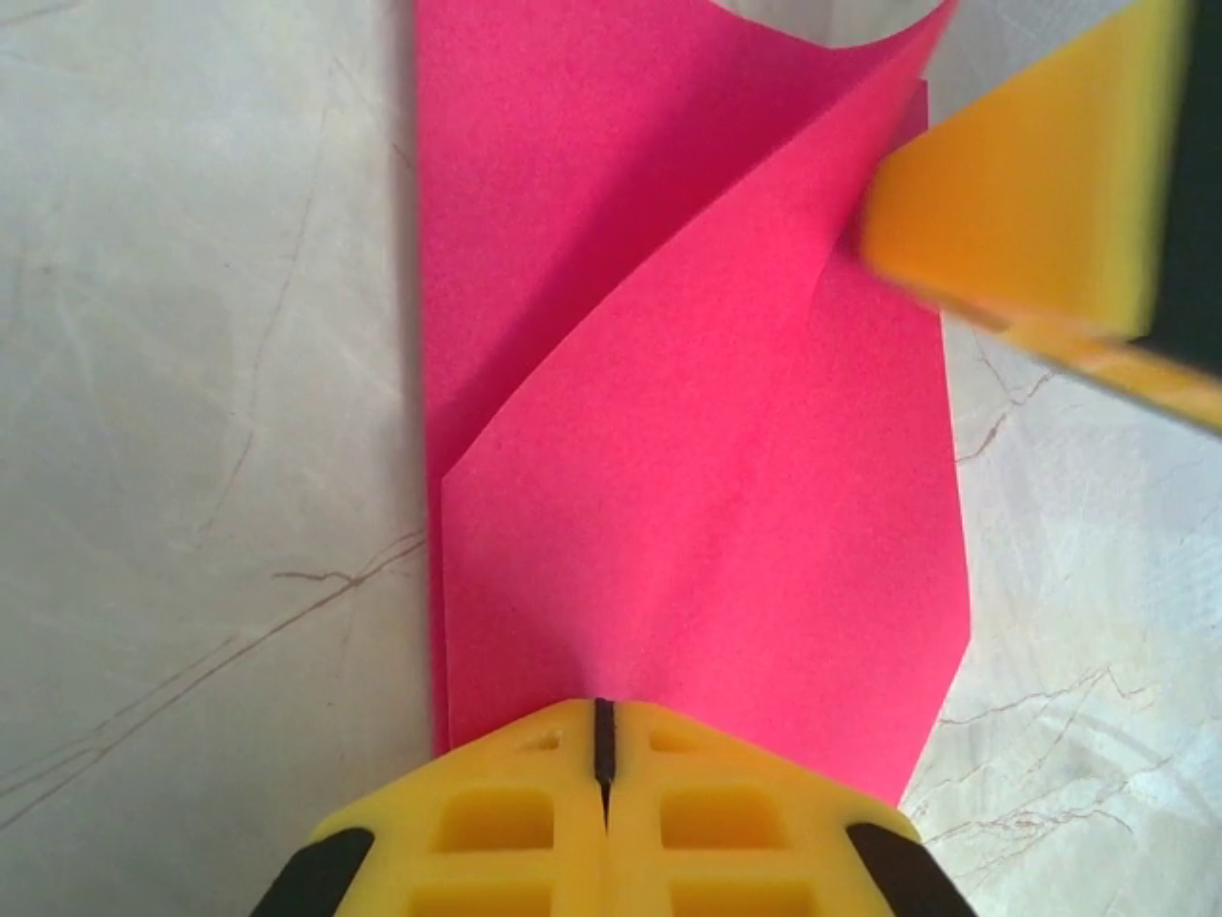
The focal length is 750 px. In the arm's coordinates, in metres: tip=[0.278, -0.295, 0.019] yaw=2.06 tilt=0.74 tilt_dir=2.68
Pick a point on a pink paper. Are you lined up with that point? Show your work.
Pink paper: pixel (707, 478)
Where the gripper would land if lowered vertically: (588, 734)
Offset right in the image ≈ 0.017 m
Offset up in the image ≈ 0.033 m
Image right, in the arm's axes = (cos(yaw), sin(yaw)) = (cos(2.06), sin(2.06)) = (-0.470, 0.883)
Image up, in the arm's axes = (-sin(yaw), cos(yaw)) = (-0.883, -0.470)
Move = offset right × image right + offset up × image up = 0.017 × (-0.470, 0.883) + 0.033 × (-0.883, -0.470) = (-0.037, 0.000) m
Target = tip + move = (0.278, -0.295) + (-0.037, 0.000) = (0.241, -0.295) m
Length of the move = √((-0.037)² + 0.000²) = 0.037 m
Lined up (within 0.02 m)? 0.037 ≥ 0.02, so no
